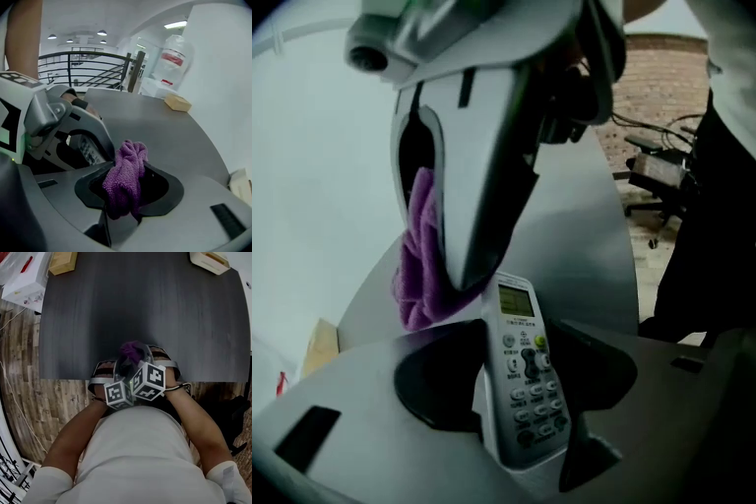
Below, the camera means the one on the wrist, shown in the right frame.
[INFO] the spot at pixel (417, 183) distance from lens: 7.2cm.
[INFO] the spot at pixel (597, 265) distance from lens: 12.6cm.
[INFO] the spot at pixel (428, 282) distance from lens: 8.7cm.
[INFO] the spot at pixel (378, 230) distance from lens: 54.4cm.
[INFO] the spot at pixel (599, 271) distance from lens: 12.0cm.
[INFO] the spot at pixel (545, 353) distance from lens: 6.7cm.
